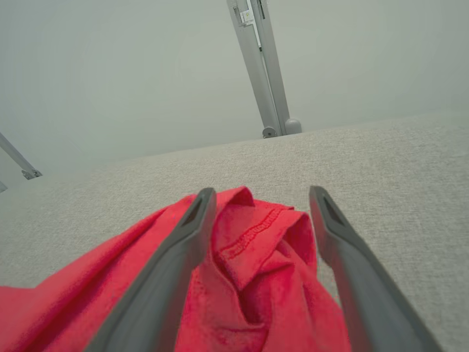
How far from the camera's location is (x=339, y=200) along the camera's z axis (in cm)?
18.0

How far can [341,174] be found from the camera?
203 mm

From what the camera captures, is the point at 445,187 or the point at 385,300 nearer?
the point at 385,300

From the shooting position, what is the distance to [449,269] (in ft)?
0.39

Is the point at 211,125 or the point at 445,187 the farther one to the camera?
the point at 211,125

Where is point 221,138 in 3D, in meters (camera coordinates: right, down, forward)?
(-0.037, -0.103, 0.672)

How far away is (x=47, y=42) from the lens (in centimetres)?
63.0

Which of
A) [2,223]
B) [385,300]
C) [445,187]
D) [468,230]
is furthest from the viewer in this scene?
[2,223]

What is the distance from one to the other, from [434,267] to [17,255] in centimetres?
37.5

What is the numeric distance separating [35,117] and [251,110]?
0.74 metres

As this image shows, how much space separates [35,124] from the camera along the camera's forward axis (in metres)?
0.84

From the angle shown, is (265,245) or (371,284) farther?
(265,245)

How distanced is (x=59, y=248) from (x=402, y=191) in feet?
1.03

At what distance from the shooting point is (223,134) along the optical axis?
662 mm

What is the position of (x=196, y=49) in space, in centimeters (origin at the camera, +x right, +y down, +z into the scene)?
(-8.4, -28.0, 53.8)

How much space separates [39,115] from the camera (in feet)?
2.65

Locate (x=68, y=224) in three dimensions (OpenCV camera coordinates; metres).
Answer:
(-0.187, 0.055, 0.282)

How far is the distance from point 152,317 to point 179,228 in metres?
0.03

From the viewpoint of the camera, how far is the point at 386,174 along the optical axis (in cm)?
18.7

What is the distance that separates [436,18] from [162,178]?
0.53 metres

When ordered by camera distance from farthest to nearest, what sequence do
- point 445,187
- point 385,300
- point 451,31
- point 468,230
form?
point 451,31 > point 445,187 > point 468,230 > point 385,300

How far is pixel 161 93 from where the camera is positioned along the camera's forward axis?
2.079ft

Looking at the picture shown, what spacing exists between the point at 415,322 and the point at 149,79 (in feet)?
2.23
